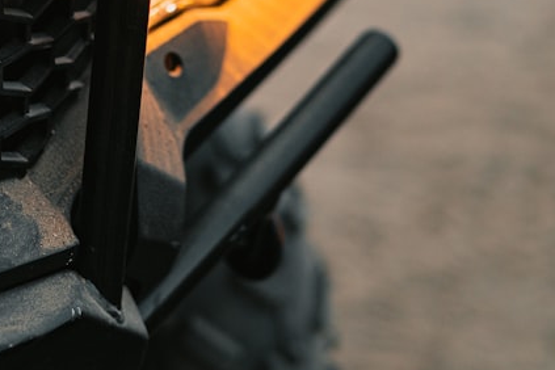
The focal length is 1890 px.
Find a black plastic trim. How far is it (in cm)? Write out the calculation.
Location: (270, 171)
Edge pixels: (146, 324), (386, 37)
Size in pixels = √((386 - 146)² + (324 - 37)²) = 374 px
Physical size ≈ 22.4 cm
Depth = focal length × physical size / size in pixels = 1890 × 22.4 / 374 = 113.2 cm
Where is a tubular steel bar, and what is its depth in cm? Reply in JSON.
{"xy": [117, 12], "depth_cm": 92.9}
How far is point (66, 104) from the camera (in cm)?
99.8
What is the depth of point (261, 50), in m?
1.137
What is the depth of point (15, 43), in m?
0.956
